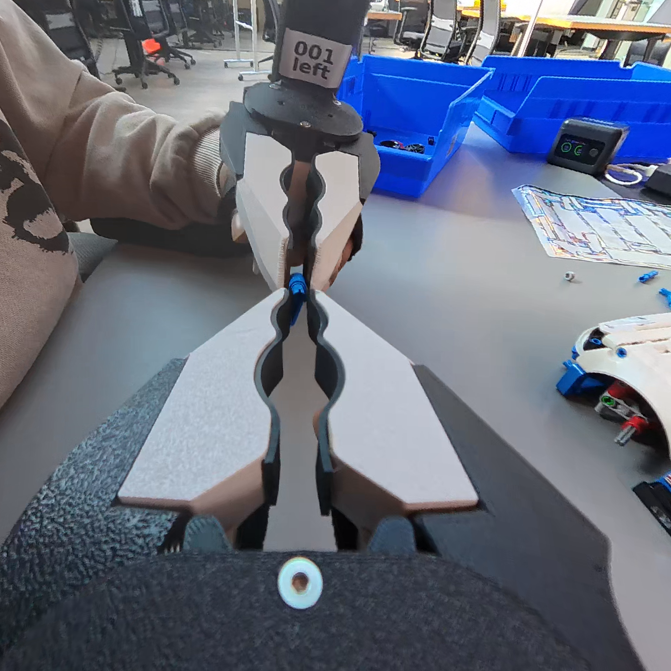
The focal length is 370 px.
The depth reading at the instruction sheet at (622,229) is 43 centimeters.
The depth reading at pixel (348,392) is 9 centimeters.
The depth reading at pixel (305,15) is 19 centimeters.
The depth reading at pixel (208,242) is 32 centimeters.
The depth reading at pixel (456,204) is 44 centimeters.
